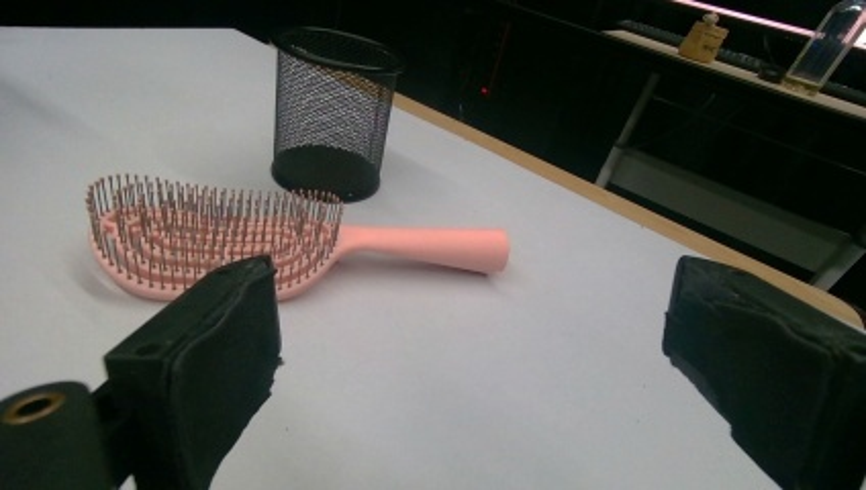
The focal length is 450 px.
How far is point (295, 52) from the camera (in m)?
0.26
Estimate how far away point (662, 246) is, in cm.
38.8
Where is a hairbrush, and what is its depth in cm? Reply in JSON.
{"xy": [172, 229], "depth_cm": 22.5}
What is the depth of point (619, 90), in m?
1.57
